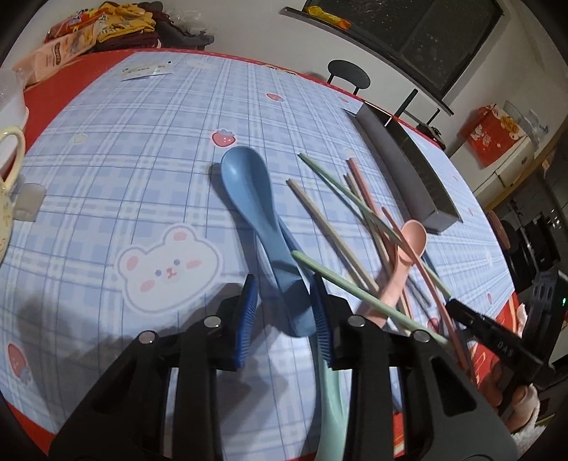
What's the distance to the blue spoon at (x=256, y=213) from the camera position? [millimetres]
156 mm.
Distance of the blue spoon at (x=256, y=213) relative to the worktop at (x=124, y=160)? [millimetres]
125 mm.
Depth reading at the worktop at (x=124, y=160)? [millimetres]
143 mm.
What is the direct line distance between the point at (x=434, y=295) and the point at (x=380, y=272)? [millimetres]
63 mm.
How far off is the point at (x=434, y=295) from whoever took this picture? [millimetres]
164 mm.
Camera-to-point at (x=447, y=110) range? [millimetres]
1248 mm.
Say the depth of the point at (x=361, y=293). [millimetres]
138 mm.
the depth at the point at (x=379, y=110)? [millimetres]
378 mm.
